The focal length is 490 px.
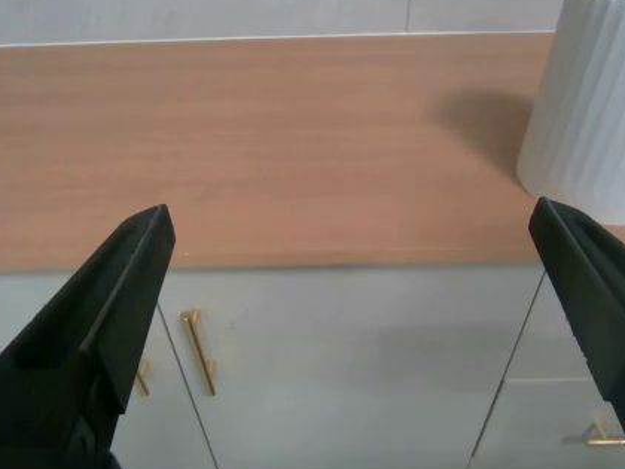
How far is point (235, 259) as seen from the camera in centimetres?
43.0

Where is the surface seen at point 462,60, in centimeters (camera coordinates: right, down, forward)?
(24.7, -28.8, 79.6)

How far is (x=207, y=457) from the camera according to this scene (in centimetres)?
74.4

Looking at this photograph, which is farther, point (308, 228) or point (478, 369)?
point (478, 369)

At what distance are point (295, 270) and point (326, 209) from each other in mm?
68

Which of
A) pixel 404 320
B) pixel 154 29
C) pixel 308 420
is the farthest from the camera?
pixel 154 29

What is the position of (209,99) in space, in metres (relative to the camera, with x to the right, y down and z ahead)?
(-0.148, -0.192, 0.689)

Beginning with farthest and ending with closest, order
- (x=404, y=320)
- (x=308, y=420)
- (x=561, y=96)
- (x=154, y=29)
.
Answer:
(x=154, y=29) → (x=308, y=420) → (x=404, y=320) → (x=561, y=96)

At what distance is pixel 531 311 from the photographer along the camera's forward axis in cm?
50.1

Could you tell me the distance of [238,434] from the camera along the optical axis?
0.69m

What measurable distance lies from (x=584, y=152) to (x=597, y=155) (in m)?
0.01

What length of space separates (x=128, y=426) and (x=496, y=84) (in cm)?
72.3

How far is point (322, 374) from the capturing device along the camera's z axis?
57.8 cm

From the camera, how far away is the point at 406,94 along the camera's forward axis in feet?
2.27

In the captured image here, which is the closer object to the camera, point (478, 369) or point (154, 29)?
point (478, 369)

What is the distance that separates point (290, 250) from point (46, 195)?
0.27 m

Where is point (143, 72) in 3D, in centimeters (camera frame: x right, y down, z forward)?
(-27.3, -26.1, 77.9)

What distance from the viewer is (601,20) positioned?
36.2cm

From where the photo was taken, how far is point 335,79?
2.416ft

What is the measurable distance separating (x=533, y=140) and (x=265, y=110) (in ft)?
1.13

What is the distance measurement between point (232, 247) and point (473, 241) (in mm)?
216

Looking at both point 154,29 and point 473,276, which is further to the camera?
point 154,29

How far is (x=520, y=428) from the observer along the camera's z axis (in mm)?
683
